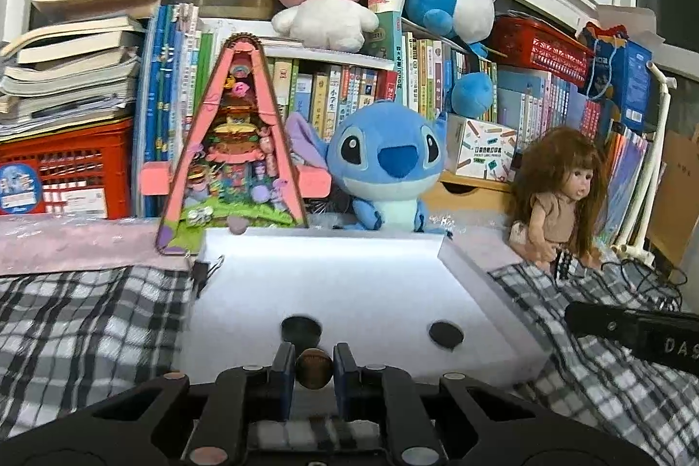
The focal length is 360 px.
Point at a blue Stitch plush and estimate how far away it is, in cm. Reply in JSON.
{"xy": [386, 163], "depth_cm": 38.3}
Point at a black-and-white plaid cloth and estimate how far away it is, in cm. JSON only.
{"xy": [52, 317], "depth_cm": 25.5}
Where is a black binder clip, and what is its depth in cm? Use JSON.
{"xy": [204, 271], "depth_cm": 30.6}
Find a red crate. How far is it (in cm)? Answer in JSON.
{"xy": [62, 172], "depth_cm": 38.3}
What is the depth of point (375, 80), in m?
0.467
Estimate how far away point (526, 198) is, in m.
0.514
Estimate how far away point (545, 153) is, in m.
0.456
